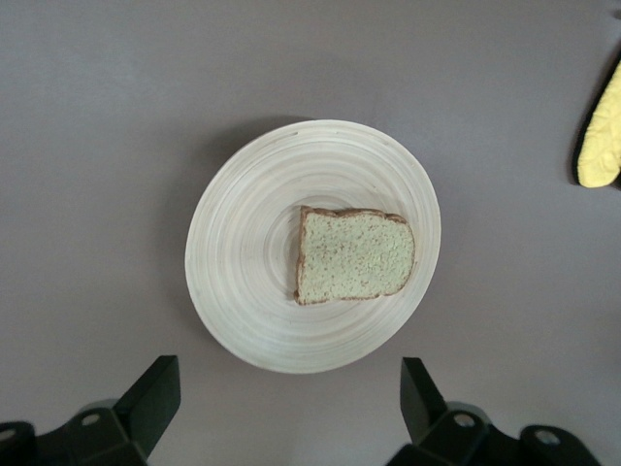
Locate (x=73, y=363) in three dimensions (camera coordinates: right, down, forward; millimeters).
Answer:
(-266, 140, 412)

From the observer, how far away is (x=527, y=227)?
22.32 inches

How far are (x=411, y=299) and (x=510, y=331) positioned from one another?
0.835 ft

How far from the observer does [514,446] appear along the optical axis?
0.10 meters

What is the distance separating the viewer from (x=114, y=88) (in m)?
0.35

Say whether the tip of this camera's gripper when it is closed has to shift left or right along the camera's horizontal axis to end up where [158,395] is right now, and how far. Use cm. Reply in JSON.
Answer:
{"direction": "left", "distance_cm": 4.4}

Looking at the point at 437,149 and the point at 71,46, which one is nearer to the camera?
the point at 71,46

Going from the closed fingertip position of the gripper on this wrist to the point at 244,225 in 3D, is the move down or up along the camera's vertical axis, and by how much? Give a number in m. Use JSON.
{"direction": "up", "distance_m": 0.075}

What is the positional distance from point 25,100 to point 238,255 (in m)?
0.24

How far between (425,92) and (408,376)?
400 mm

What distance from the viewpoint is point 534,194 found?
0.55 m

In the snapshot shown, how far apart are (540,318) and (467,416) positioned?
0.64 metres

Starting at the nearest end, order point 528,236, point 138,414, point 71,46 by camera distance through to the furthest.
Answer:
1. point 138,414
2. point 71,46
3. point 528,236

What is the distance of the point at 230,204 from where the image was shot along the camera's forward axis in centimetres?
39.1

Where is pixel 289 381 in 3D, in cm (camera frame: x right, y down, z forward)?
(-3.3, 19.7, 51.5)

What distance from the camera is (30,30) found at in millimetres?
319

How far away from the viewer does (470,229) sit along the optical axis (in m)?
0.54

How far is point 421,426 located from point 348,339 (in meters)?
0.37

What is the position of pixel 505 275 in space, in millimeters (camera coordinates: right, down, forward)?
(297, 59, 581)

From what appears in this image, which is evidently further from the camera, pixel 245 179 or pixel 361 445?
pixel 361 445

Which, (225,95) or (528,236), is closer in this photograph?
(225,95)

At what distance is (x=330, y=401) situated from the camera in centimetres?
54.7

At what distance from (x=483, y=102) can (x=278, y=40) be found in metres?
0.27

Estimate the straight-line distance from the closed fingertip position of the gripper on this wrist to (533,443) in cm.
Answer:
9.7

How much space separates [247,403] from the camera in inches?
19.78

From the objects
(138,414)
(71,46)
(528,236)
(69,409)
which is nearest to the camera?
(138,414)

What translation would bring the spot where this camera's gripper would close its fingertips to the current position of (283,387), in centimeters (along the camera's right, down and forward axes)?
(-3.1, 14.4, 35.1)
